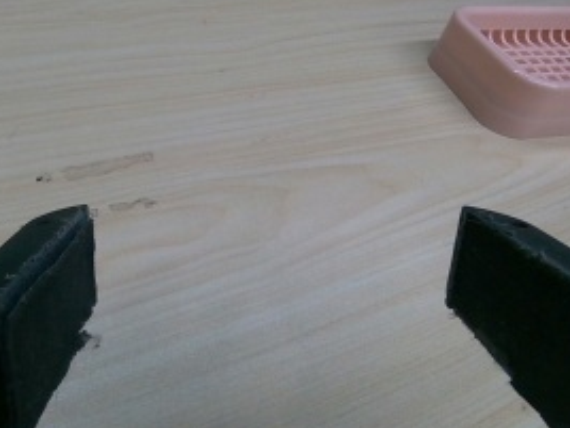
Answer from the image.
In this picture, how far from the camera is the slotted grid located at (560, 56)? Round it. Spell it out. thirty-one centimetres
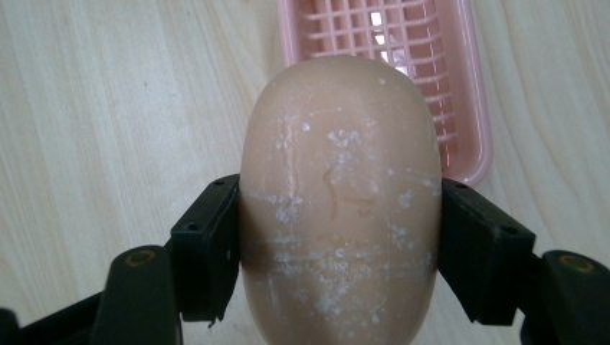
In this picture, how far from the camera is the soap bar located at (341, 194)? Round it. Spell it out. seven centimetres
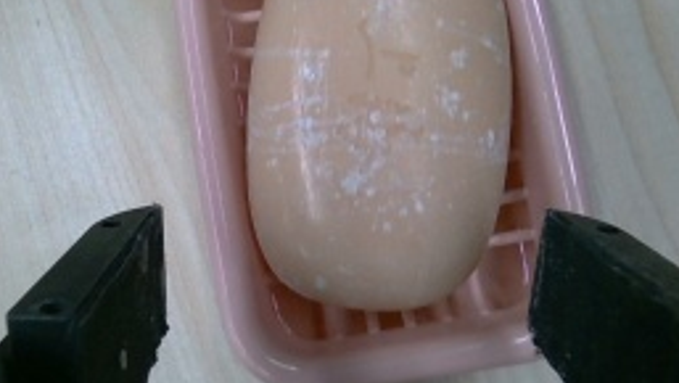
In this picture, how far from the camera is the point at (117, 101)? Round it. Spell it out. sixteen centimetres
